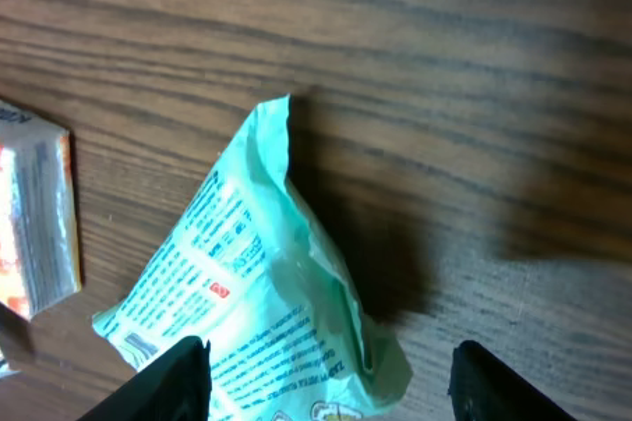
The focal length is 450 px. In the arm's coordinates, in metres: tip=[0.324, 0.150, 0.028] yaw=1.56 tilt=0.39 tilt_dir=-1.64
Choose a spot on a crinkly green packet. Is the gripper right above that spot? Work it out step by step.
Crinkly green packet: pixel (293, 391)
Where the gripper would land: (350, 333)
Gap right in the image ~ -0.012 m
Gap up in the image ~ -0.018 m
Image right, in the arm's axes = (cos(yaw), sin(yaw)) = (cos(1.56), sin(1.56)) = (0.011, 1.000)
Image up, in the arm's axes = (-sin(yaw), cos(yaw)) = (-1.000, 0.011)
Move = gap right * image right + gap up * image up = -0.012 * (0.011, 1.000) + (-0.018) * (-1.000, 0.011) = (0.018, -0.012) m
New position = tip + move = (0.324, 0.150) + (0.018, -0.012) = (0.342, 0.138) m
Distance to move = sqrt(0.018**2 + (-0.012)**2) = 0.022 m
Lined up (within 0.02 m)? 0.022 >= 0.02, so no
